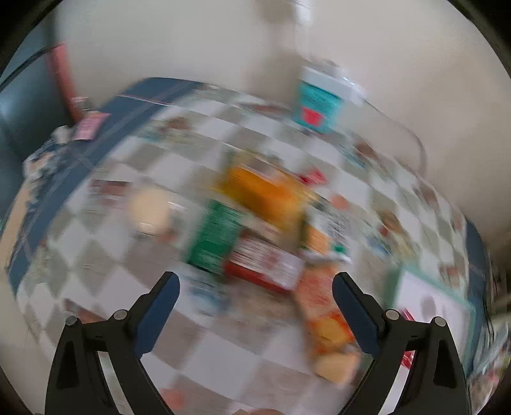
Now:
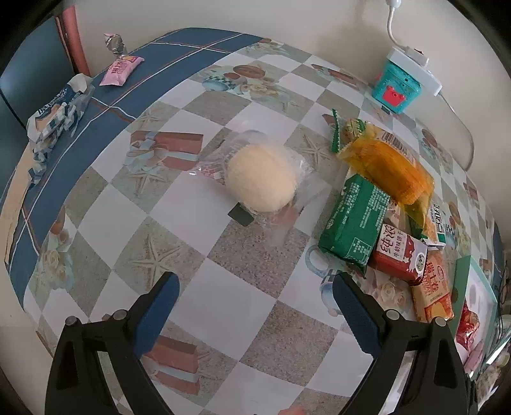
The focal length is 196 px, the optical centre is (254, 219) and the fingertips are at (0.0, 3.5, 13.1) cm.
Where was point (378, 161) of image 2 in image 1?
[237, 186]
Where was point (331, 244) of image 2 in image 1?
[190, 256]
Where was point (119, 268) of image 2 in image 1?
[74, 269]
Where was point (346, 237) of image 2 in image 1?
[196, 249]
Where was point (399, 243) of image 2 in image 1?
[254, 255]
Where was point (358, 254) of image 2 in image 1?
[204, 262]
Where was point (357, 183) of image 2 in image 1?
[212, 206]
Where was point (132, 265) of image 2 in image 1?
[81, 267]
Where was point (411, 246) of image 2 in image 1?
[273, 258]
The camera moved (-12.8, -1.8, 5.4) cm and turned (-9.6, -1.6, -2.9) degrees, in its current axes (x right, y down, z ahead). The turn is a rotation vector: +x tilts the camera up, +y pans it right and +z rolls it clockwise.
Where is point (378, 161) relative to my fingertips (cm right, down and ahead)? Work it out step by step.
Match in image 1: (237, 186)
Lens distortion: too large to triangulate
Depth: about 15.4 cm
Right of the camera: about 11.8 cm
Down from the camera: about -5.5 cm
From the fingertips = (right, down, depth) - fingertips = (11.8, -5.5, 15.4) - (0.0, 3.5, 13.1) = (11.8, -9.0, 2.3) cm
If I closed now, would that point be between the fingertips? no
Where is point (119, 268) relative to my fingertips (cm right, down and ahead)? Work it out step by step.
Match in image 1: (74, 269)
Lens distortion: too large to triangulate
Depth: about 14.0 cm
Right of the camera: about -11.9 cm
Down from the camera: about 4.4 cm
From the fingertips = (right, down, depth) - fingertips = (-11.9, 4.4, 14.0) - (0.0, 3.5, 13.1) = (-11.9, 0.9, 0.9) cm
If I closed now, would that point be between the fingertips? no
